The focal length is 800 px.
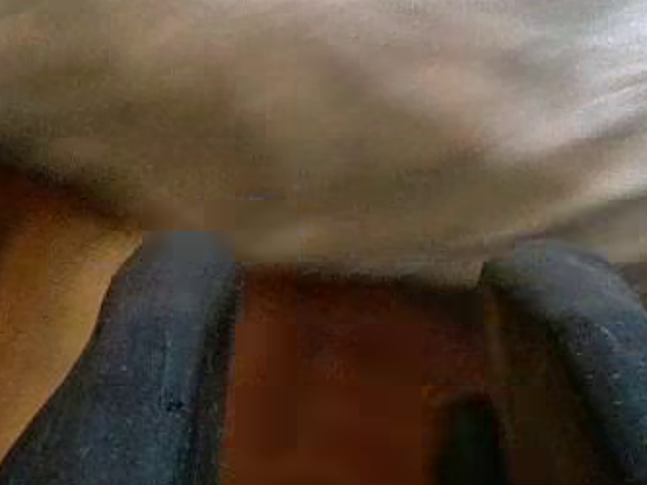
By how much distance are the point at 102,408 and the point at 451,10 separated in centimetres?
25.4

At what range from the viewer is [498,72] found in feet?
0.954

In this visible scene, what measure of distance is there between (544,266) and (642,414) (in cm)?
2.8

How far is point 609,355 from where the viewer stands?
0.071 metres

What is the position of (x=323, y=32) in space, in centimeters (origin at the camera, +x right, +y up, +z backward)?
(-0.1, 7.9, -29.7)

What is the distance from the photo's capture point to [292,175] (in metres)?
0.346

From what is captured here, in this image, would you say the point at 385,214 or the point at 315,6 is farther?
the point at 385,214

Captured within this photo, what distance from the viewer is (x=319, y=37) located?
29.8 cm

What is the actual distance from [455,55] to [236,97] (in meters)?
0.088

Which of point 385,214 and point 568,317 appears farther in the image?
point 385,214

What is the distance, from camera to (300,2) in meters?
0.295

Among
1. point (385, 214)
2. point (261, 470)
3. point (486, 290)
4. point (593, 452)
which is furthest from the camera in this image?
point (261, 470)

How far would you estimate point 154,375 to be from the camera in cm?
6.7

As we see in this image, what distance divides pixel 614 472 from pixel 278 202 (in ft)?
1.023

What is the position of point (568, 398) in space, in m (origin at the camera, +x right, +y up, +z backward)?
(0.022, -0.014, -0.073)

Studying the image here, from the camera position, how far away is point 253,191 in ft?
1.217

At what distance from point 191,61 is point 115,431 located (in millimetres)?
268

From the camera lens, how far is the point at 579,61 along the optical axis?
11.27 inches

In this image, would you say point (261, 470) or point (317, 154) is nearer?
point (317, 154)

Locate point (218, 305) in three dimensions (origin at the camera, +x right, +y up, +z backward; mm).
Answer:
(-11, -6, -82)

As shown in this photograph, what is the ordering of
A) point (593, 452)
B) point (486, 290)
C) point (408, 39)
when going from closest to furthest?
1. point (593, 452)
2. point (486, 290)
3. point (408, 39)

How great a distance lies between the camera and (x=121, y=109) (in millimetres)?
349

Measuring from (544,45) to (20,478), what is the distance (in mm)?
265
